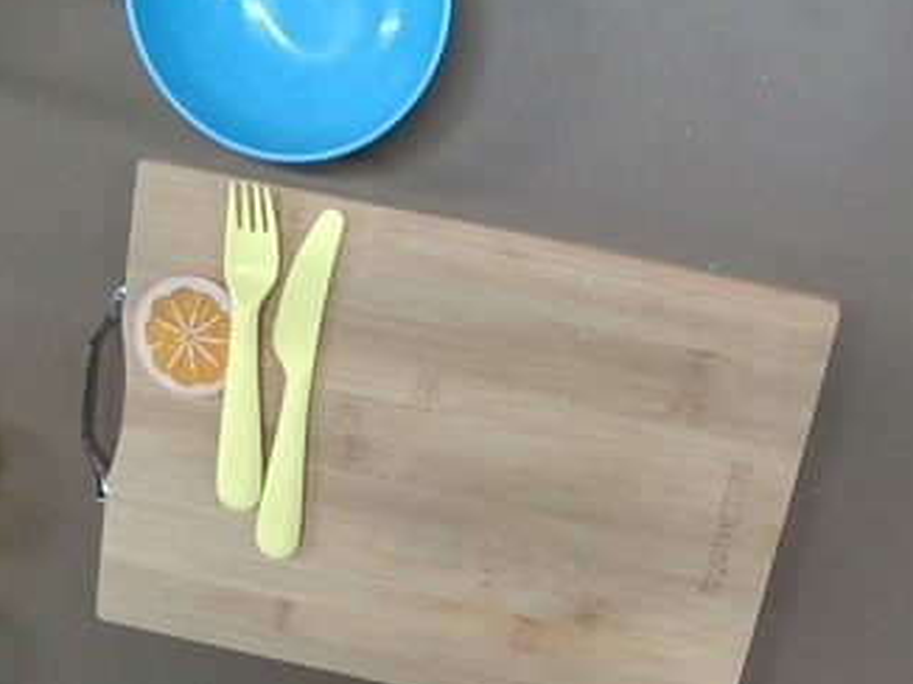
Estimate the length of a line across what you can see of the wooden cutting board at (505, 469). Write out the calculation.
Physical span ≈ 32.4 cm
Edge pixels: (126, 388), (780, 529)
Apparent span = √((780 − 126)² + (529 − 388)²) = 669 px
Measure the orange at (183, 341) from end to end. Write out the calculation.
Physical span ≈ 5.7 cm
Edge pixels: (183, 276), (183, 393)
Apparent span = 393 − 276 = 117 px
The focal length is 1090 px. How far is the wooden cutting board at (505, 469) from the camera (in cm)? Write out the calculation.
Depth = focal length × physical span ÷ apparent span = 1090 × 32.4 ÷ 669 = 52.8 cm
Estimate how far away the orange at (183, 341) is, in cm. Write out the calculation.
Depth = focal length × physical span ÷ apparent span = 1090 × 5.7 ÷ 117 = 53.1 cm
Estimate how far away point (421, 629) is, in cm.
54.9
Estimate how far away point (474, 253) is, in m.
0.498
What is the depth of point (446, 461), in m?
0.525
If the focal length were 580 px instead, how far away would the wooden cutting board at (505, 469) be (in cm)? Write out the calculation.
Depth = focal length × physical span ÷ apparent span = 580 × 32.4 ÷ 669 = 28.1 cm
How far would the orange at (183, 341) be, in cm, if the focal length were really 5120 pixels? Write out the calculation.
Depth = focal length × physical span ÷ apparent span = 5120 × 5.7 ÷ 117 = 249.4 cm
